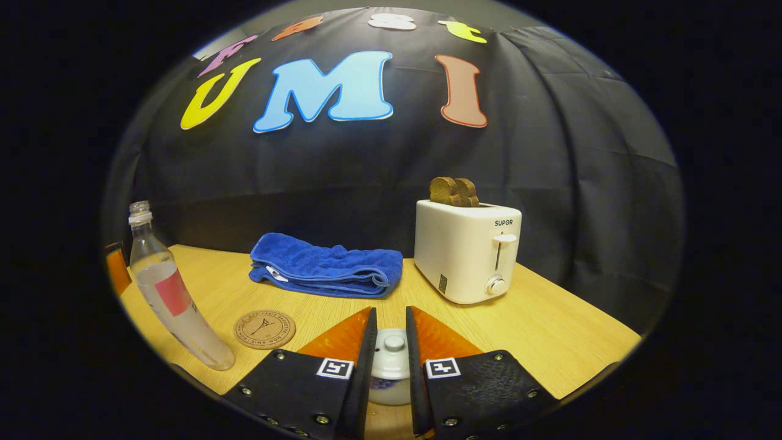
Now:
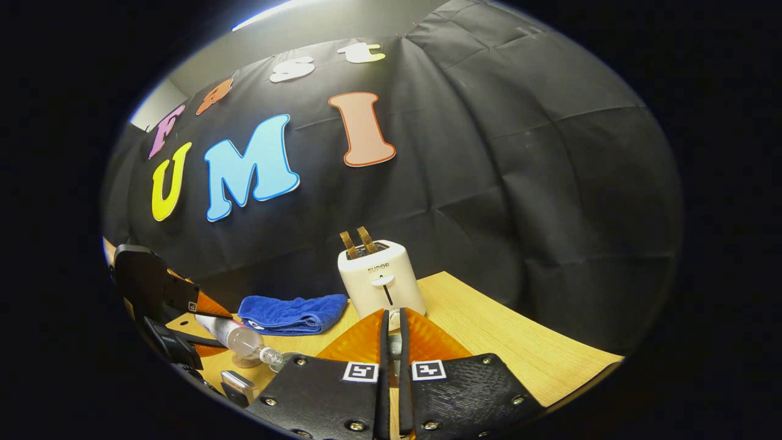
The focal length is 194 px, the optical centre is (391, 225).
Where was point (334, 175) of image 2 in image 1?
[424, 122]
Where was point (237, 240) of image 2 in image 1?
[283, 160]
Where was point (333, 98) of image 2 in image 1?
[440, 56]
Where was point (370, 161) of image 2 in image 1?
[464, 122]
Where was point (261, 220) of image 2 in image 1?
[326, 143]
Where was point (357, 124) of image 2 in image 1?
[458, 85]
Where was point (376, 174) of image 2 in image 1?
[464, 137]
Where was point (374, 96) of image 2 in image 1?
[476, 69]
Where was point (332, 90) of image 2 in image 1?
[436, 49]
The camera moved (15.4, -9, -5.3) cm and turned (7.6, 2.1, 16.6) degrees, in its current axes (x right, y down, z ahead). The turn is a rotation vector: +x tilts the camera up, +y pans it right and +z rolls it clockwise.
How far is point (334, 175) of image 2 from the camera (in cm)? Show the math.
In image 1: (424, 122)
Lens distortion: too large to triangulate
Estimated depth ≈ 50.7 cm
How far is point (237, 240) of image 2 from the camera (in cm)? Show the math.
In image 1: (283, 160)
Lens distortion: too large to triangulate
Estimated depth ≈ 43.7 cm
